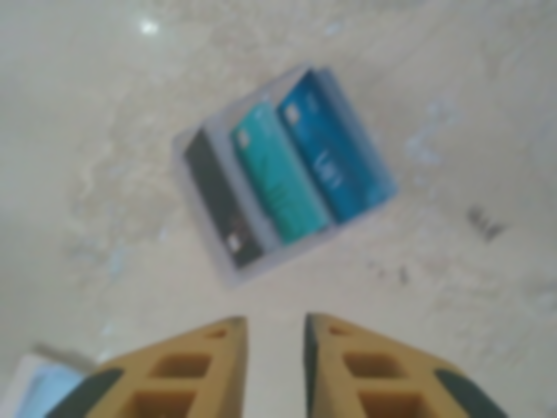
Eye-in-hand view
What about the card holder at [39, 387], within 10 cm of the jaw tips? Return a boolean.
False

